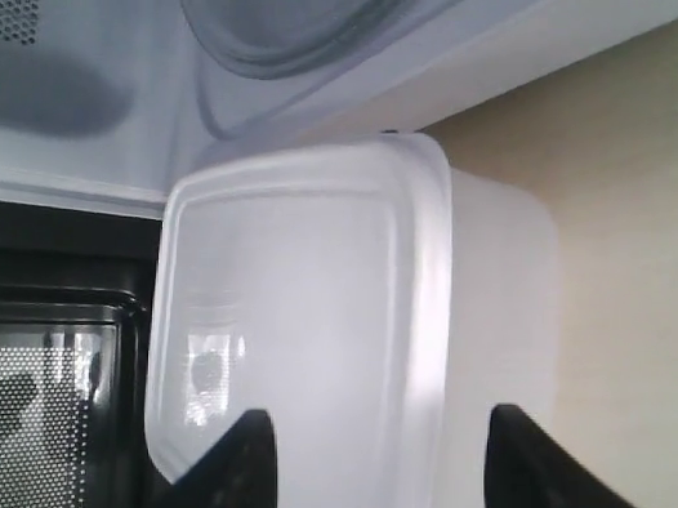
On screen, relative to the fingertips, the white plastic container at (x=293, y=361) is higher.
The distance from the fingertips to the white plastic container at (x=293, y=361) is 3.1 inches.
